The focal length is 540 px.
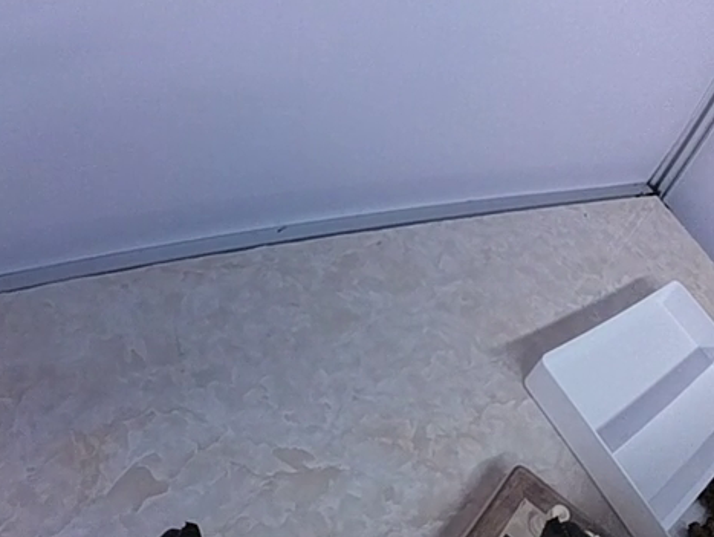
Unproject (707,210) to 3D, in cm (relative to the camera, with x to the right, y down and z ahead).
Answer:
(56.3, -9.8, 74.2)

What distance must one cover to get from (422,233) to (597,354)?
0.712 feet

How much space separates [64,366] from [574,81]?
576 millimetres

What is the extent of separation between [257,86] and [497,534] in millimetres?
376

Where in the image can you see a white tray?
(638, 380)

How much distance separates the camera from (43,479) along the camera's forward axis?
305mm

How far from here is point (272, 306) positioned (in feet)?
1.474

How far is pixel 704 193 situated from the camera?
741 mm

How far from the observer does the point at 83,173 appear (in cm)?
39.4

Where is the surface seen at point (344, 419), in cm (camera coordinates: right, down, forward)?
(-0.9, 11.3, 39.3)

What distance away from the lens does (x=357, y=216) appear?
566mm

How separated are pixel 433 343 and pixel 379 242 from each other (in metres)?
0.123

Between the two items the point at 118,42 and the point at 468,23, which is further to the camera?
the point at 468,23

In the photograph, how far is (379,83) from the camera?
45.5 cm

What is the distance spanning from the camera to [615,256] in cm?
61.5

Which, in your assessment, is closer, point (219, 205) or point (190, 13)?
point (190, 13)

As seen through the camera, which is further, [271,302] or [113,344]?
[271,302]

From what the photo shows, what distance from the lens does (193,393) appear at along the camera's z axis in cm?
38.0
